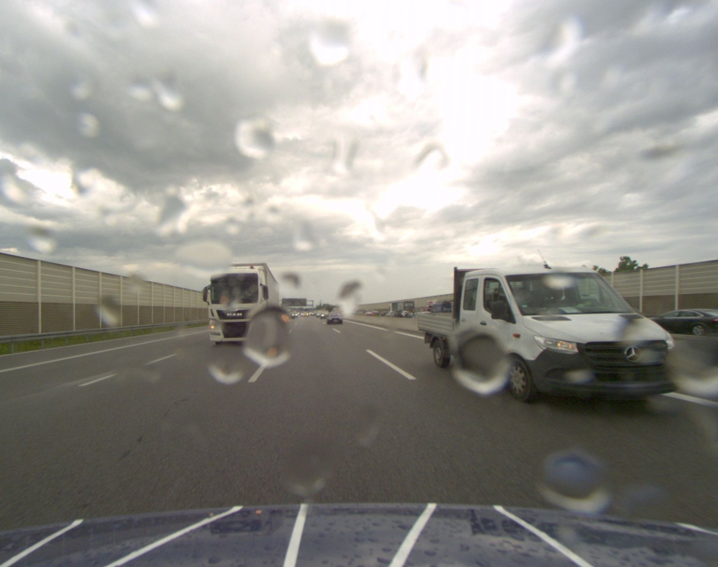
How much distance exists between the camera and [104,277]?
32.7 meters

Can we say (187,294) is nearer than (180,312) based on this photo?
No

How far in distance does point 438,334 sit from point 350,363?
3173 millimetres

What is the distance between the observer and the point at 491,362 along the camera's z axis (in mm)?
8201

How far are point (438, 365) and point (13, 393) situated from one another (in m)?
10.4

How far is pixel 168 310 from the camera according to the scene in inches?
1894

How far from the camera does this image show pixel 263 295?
1780 cm

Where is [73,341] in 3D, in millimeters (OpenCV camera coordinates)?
(-18552, 3674, 21972)

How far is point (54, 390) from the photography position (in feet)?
24.3

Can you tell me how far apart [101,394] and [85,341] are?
742 inches

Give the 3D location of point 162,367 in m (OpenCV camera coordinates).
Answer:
(-6.01, 2.58, 10.65)

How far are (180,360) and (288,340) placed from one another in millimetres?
8336

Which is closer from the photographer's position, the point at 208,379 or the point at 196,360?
the point at 208,379

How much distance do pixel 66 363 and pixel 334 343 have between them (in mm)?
10775

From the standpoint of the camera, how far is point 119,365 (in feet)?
36.9

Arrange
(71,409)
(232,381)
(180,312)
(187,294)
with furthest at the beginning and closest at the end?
(187,294) > (180,312) > (232,381) > (71,409)

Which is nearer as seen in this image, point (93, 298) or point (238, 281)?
point (238, 281)

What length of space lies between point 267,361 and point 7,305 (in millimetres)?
21233

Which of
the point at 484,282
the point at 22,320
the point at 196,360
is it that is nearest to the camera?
the point at 484,282

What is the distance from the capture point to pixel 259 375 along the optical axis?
9335 millimetres

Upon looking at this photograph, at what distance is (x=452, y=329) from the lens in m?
8.94

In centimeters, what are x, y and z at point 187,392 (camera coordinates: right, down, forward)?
(-359, 228, 732)

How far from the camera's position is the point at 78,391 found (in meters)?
7.35
